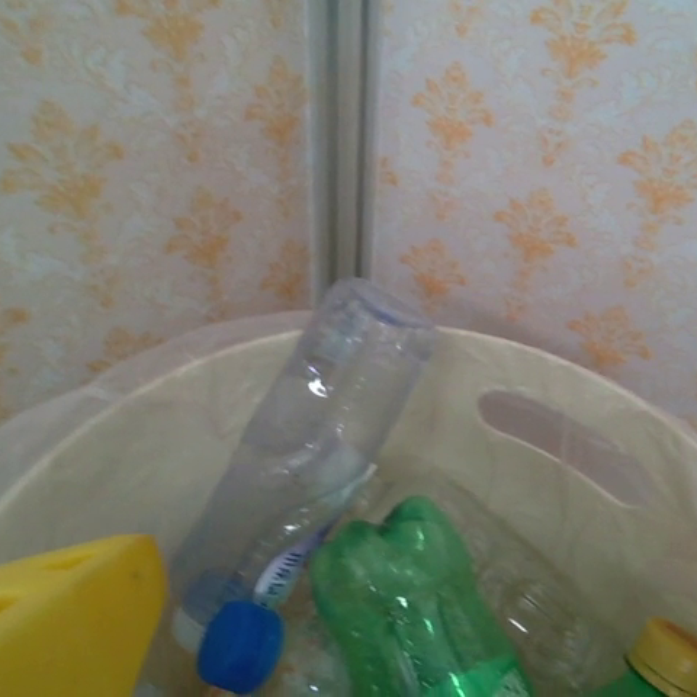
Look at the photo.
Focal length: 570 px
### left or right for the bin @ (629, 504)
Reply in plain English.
To line up with the bin @ (629, 504), the gripper must shift right.

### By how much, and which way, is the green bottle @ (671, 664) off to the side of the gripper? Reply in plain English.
With respect to the gripper tips, the lateral displacement of the green bottle @ (671, 664) is 8.7 centimetres right.

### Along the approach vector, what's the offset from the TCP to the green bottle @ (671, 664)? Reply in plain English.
For the fingertips to be even with the green bottle @ (671, 664), the arm must advance 7.0 centimetres.

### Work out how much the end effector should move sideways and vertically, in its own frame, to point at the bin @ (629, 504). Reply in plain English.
The alignment correction needed for the bin @ (629, 504) in the gripper frame is 8.6 centimetres right and 10.2 centimetres down.

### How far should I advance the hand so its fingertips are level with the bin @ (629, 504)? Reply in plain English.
The bin @ (629, 504) lies ahead of the gripper tips, along the gripper axis, by 13.2 centimetres.

